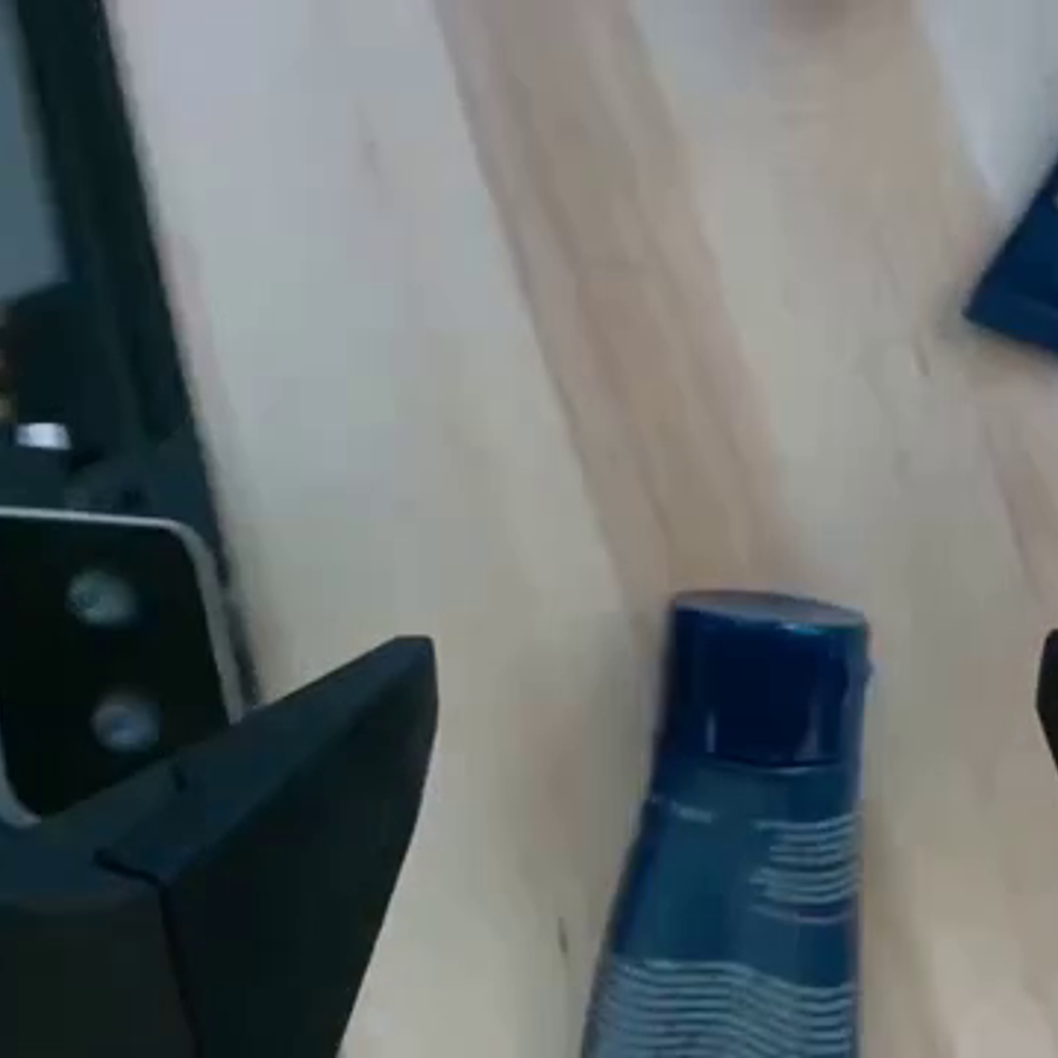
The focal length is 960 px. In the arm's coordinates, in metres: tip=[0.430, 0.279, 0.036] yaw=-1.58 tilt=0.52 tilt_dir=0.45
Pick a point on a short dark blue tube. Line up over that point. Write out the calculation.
Short dark blue tube: at (736, 809)
Where the gripper would land: (780, 687)
Offset right in the image ≈ -0.006 m
Offset up in the image ≈ -0.016 m
Image right, in the arm's axes = (cos(yaw), sin(yaw)) = (cos(-1.58), sin(-1.58)) = (-0.009, -1.000)
Image up, in the arm's axes = (-sin(yaw), cos(yaw)) = (1.000, -0.009)
Move = offset right · image right + offset up · image up = -0.006 · (-0.009, -1.000) + (-0.016) · (1.000, -0.009) = (-0.016, 0.006) m
Target = tip + move = (0.430, 0.279) + (-0.016, 0.006) = (0.414, 0.285) m
Length of the move = √((-0.016)² + 0.006²) = 0.017 m
Lined up to begin with (within 0.02 m)? 0.017 < 0.02, so yes
